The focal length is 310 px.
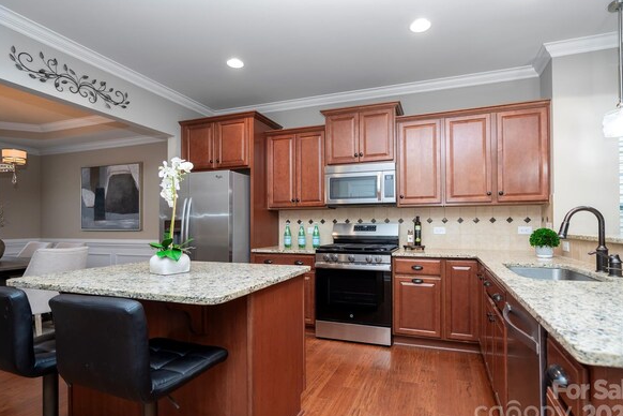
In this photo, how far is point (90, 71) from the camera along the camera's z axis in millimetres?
2915

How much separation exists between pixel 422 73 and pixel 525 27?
95 centimetres

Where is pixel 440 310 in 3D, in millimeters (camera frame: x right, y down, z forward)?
(1177, 931, 2799)

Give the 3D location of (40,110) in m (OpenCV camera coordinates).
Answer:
(-3.66, -1.31, 4.40)

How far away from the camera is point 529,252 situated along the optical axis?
9.63 ft

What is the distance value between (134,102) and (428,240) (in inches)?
135

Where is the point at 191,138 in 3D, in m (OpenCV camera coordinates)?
(-1.44, -0.83, 3.84)

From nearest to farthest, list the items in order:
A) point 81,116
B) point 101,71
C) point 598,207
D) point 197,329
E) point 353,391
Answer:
point 197,329, point 353,391, point 598,207, point 101,71, point 81,116

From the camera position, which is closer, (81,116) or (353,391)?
(353,391)

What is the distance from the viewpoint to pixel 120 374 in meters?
1.06

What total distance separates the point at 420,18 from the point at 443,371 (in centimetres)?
272

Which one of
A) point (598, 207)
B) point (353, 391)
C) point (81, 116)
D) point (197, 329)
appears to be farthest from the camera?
point (81, 116)

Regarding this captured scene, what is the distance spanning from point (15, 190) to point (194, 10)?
560cm

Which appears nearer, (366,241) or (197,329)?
(197,329)

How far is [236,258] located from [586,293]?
2.87 meters

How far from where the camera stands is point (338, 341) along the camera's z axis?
309cm

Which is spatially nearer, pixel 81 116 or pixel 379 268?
pixel 379 268

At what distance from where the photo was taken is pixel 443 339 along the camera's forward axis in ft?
9.18

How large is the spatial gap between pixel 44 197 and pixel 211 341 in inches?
247

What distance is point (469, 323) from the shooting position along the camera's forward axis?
2712 mm

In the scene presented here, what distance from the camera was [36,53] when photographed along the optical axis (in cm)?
254

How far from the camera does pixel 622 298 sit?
1.13 metres

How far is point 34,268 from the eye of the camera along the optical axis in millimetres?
3121
